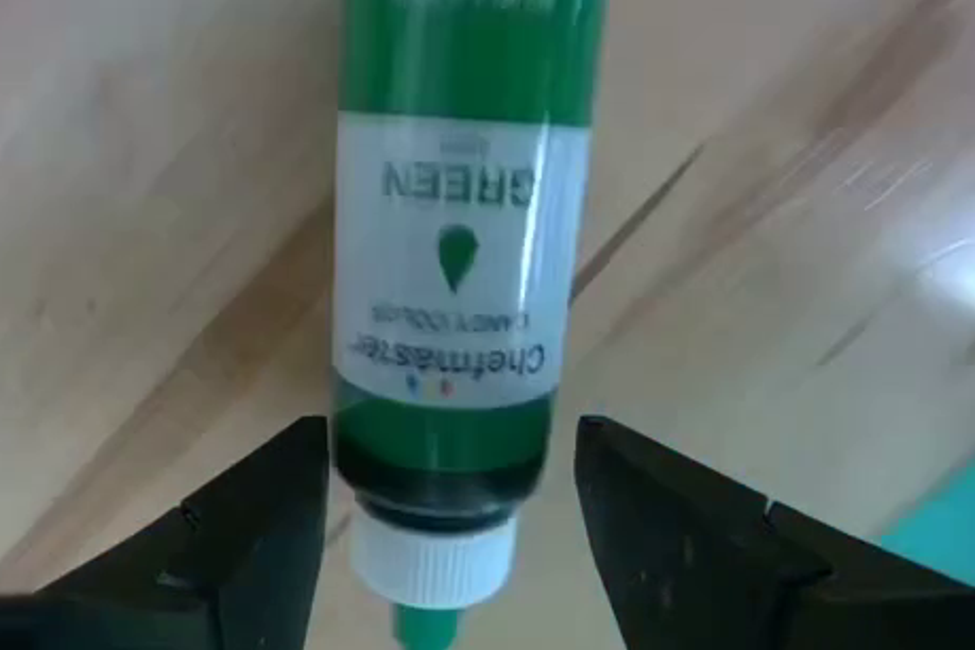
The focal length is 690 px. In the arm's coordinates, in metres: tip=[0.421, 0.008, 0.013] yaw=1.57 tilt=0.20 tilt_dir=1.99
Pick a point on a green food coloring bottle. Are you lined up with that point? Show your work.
Green food coloring bottle: at (449, 234)
Where the gripper would land: (472, 457)
Error right in the picture ~ -0.008 m
Error up in the picture ~ 0.036 m
Picture right, in the arm's axes = (cos(yaw), sin(yaw)) = (cos(1.57), sin(1.57)) = (0.001, 1.000)
Picture up, in the arm's axes = (-sin(yaw), cos(yaw)) = (-1.000, 0.001)
Move = error right * picture right + error up * picture up = -0.008 * (0.001, 1.000) + 0.036 * (-1.000, 0.001) = (-0.036, -0.008) m
New position = tip + move = (0.421, 0.008) + (-0.036, -0.008) = (0.385, 0.000) m
Distance to move = sqrt((-0.036)**2 + (-0.008)**2) = 0.037 m
Lined up (within 0.02 m)? 0.037 >= 0.02, so no
